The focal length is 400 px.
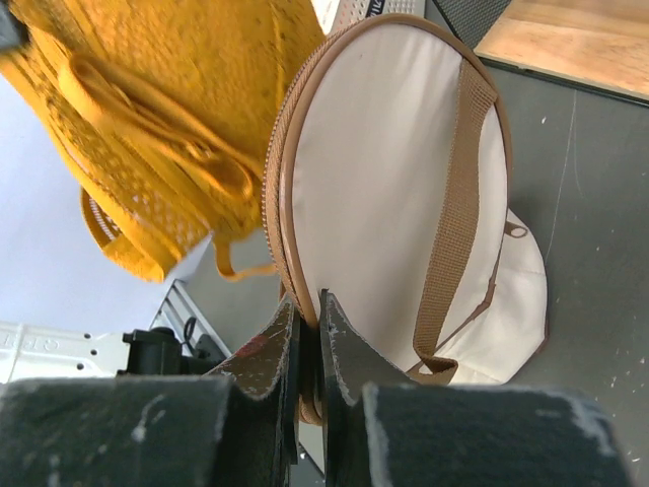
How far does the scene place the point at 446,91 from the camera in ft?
0.561

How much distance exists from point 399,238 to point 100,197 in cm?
11.1

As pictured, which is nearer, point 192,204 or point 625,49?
point 192,204

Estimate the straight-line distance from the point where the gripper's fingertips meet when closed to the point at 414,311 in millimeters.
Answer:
55

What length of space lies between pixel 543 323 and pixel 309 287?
0.824ft

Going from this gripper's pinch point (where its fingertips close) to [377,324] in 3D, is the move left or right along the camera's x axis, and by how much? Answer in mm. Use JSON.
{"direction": "right", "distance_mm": 25}

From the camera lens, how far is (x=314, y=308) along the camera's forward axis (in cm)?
12.0

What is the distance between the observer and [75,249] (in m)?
0.697

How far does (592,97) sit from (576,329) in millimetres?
201

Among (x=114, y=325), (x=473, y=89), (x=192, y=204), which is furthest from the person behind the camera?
(x=114, y=325)

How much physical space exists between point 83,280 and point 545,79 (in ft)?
2.527

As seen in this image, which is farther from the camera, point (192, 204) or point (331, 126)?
point (192, 204)

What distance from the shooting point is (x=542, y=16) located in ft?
1.274

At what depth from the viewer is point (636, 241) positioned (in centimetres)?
28.1

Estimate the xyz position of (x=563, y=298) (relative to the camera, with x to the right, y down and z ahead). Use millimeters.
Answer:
(183, 40, 302)

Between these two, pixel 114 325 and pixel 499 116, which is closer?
pixel 499 116

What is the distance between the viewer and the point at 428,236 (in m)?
0.183

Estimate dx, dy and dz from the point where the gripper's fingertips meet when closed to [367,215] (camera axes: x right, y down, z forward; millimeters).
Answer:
(19, -32, -3)

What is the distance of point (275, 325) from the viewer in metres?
0.109

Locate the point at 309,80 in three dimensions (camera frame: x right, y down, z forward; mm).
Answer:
(-4, -48, 115)

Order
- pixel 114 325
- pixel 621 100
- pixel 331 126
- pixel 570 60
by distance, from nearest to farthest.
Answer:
pixel 331 126 → pixel 621 100 → pixel 570 60 → pixel 114 325

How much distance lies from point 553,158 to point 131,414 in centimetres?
39.2

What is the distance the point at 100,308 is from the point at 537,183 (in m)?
0.759

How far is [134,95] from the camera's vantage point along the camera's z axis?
0.134 meters

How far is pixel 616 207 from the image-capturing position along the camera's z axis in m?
0.298

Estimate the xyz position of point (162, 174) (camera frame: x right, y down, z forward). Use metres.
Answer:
(-0.057, -0.026, 0.141)

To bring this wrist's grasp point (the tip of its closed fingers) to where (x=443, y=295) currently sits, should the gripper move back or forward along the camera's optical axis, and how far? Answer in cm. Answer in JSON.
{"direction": "forward", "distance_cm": 3.9}
